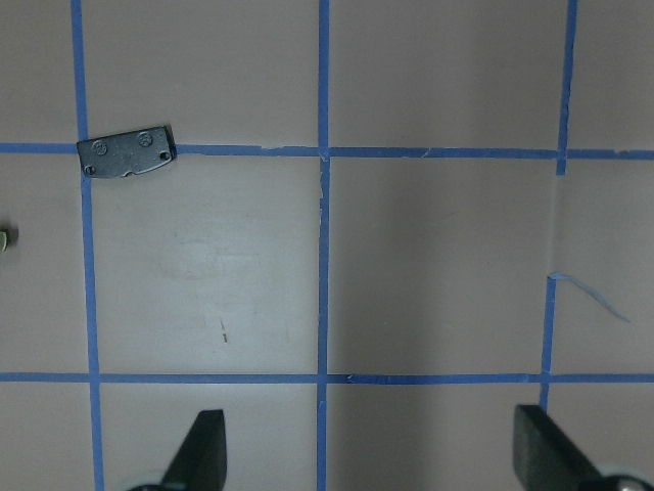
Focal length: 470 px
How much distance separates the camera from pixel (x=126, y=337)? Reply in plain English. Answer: That's 49.5 cm.
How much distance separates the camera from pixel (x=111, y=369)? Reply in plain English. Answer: That's 49.9 cm.
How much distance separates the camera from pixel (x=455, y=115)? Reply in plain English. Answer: That's 47.5 cm.
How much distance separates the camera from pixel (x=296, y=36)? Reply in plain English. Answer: That's 46.2 cm.
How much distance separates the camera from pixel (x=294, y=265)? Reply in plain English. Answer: That's 49.0 cm.
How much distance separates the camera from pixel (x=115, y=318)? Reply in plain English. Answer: That's 49.3 cm.
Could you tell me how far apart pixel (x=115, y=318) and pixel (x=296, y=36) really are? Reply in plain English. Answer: It's about 34.0 cm.
